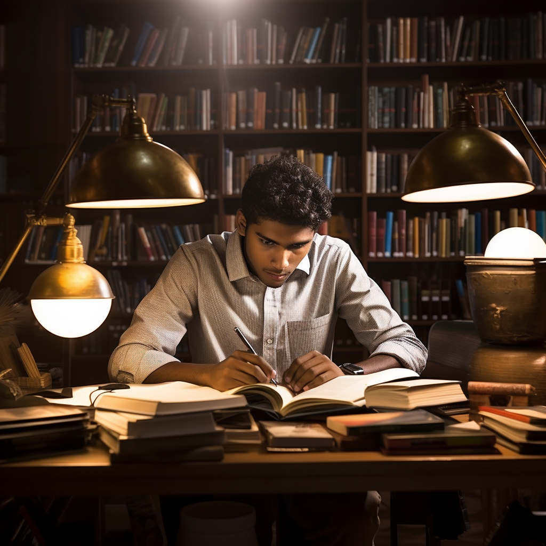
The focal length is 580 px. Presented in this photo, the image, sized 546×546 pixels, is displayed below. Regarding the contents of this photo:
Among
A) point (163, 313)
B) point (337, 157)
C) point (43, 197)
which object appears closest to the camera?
point (43, 197)

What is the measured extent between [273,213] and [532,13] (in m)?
2.65

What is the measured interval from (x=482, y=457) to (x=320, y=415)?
0.97 ft

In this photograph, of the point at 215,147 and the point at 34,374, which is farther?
the point at 215,147

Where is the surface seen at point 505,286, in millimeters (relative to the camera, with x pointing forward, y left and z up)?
(1281, -517, -29)

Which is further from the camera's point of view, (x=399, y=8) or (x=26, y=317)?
(x=399, y=8)

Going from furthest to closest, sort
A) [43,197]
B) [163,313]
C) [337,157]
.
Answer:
[337,157] → [163,313] → [43,197]

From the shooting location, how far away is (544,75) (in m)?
3.47

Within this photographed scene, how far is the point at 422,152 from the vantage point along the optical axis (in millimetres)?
1383

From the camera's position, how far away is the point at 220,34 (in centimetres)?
328

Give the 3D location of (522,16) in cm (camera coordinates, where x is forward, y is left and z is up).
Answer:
(350, -152, 156)

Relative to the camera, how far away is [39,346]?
3.49 metres

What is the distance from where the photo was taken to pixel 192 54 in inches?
135

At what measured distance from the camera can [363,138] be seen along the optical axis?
10.8 ft

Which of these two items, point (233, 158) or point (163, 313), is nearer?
point (163, 313)

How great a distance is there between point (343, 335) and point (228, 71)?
1.71 metres

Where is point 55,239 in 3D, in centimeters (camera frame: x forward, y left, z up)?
(343, 130, 20)

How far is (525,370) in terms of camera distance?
1.21 m

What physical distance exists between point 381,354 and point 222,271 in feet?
1.81

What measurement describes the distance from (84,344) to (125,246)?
631 millimetres

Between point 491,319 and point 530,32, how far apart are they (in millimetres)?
2642

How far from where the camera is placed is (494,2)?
11.2 feet

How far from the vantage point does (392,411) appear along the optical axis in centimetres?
100
